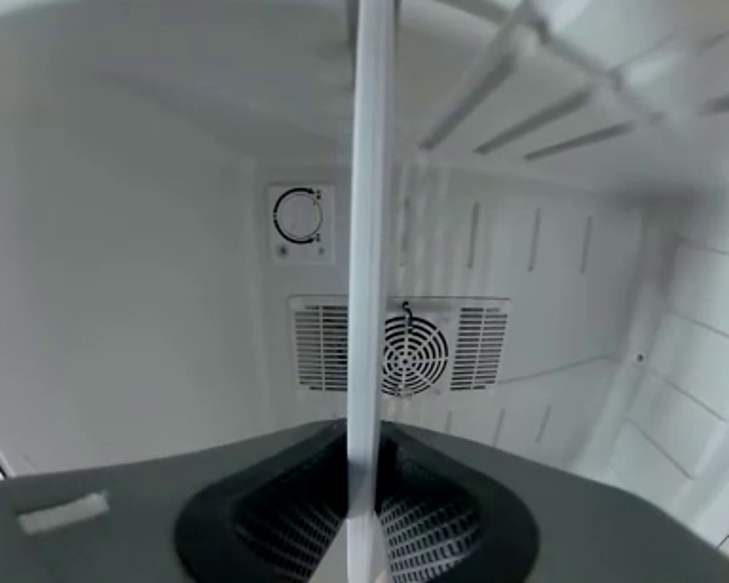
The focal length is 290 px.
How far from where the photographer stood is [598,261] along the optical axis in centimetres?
23.9

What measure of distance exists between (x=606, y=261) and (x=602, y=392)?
0.540 ft

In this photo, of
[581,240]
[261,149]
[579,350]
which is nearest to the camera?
[261,149]

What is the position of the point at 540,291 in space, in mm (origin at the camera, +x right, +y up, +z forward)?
(168, 0, 248)

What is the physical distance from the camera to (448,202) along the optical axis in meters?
0.229

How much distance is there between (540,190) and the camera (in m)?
0.223

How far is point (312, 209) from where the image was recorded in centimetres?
23.3

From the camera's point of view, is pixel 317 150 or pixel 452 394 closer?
pixel 317 150

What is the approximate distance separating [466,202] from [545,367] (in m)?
0.195

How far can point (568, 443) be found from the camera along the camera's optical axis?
29.8cm

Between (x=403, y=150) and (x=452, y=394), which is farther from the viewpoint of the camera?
(x=452, y=394)

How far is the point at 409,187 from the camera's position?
0.228 m

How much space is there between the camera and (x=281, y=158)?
0.219 m

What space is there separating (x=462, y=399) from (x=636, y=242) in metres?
0.252

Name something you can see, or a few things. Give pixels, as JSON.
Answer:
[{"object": "shelf", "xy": [374, 194]}]

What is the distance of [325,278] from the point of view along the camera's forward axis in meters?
0.250

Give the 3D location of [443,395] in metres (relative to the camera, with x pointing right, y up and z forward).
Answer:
(0.080, -0.107, 0.279)

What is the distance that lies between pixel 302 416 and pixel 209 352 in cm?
11.8
